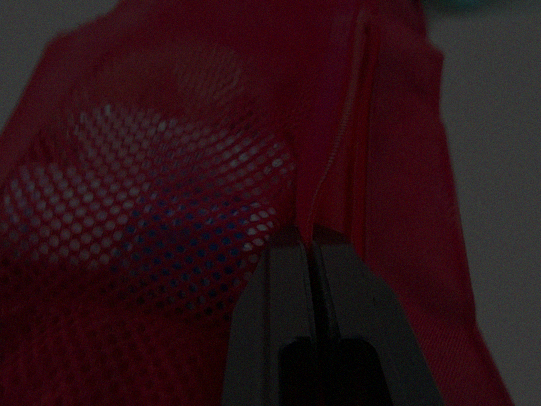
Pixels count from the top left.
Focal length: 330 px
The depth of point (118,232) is 10.0 centimetres.
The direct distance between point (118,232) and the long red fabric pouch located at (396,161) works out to 9.9 centimetres.
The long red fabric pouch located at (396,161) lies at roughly 12.4 centimetres from the camera.
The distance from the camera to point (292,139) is 11.3 centimetres.
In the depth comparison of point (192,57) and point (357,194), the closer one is point (357,194).
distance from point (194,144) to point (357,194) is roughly 5.9 centimetres
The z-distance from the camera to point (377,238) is 10.7 centimetres.
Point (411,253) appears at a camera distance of 10.8 centimetres.
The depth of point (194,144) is 11.6 centimetres.
